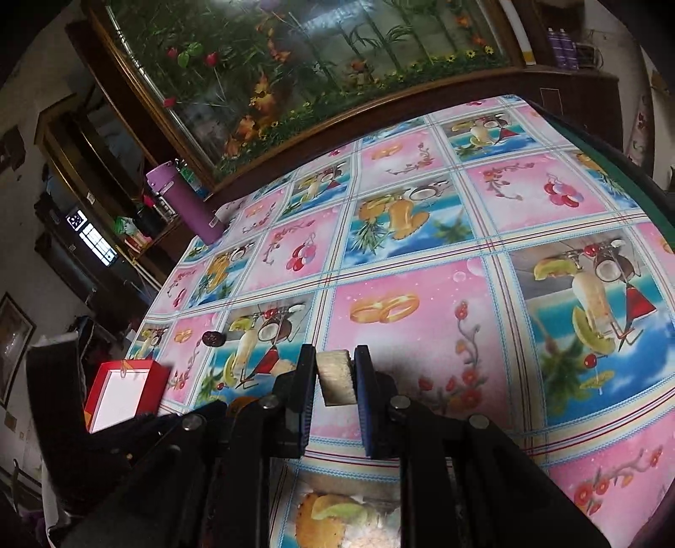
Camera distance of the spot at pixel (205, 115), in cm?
roughly 107.0cm

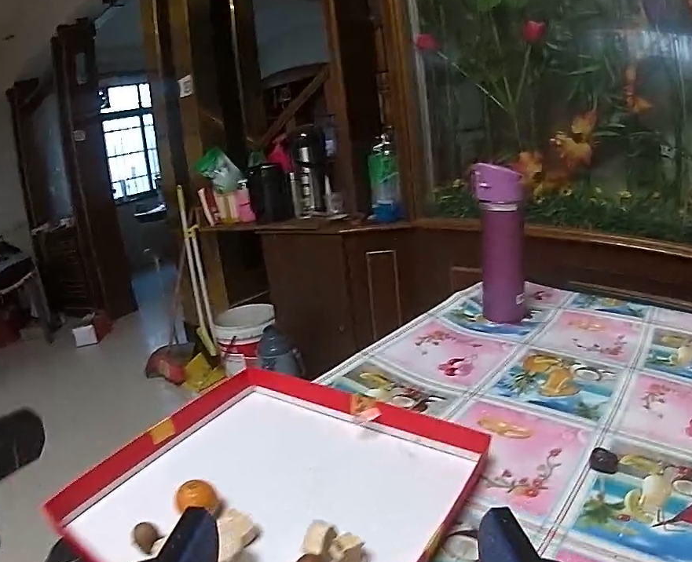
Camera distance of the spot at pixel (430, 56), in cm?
roughly 153.1cm

